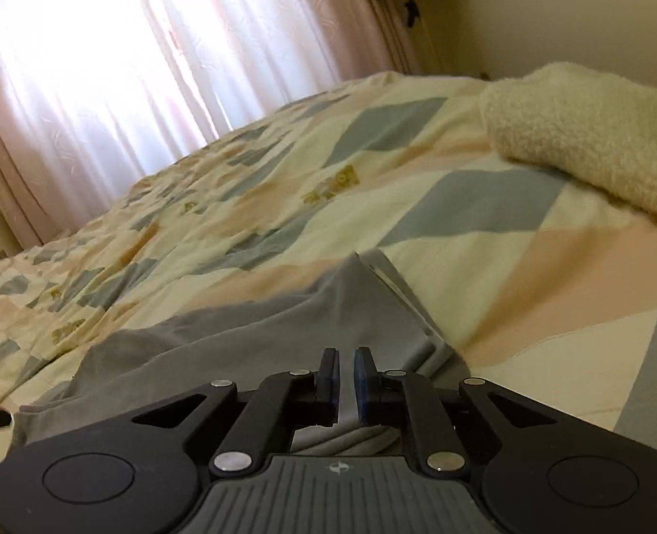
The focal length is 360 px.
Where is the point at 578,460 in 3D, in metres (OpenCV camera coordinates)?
(0.047, 0.036, 0.048)

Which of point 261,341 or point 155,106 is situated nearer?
point 261,341

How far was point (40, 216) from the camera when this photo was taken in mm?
1676

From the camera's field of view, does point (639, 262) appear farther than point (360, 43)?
No

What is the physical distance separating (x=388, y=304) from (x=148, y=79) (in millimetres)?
1938

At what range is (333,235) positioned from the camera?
365 millimetres

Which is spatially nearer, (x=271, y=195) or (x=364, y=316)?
(x=364, y=316)

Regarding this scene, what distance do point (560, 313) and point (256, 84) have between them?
1.886 m

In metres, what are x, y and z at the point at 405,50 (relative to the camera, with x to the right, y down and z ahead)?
(0.423, -1.224, 1.734)

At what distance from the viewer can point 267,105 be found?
5.832 ft

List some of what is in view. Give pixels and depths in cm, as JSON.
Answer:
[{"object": "rolled cream fleece blanket", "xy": [604, 146], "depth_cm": 21.9}]

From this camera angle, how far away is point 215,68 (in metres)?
1.598

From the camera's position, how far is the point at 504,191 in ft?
1.002

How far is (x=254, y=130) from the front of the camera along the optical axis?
114.5 centimetres

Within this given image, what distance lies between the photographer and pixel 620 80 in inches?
10.13

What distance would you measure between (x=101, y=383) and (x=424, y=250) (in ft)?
1.037

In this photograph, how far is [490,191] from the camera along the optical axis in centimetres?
31.2

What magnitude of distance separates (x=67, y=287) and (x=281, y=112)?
89.6 centimetres
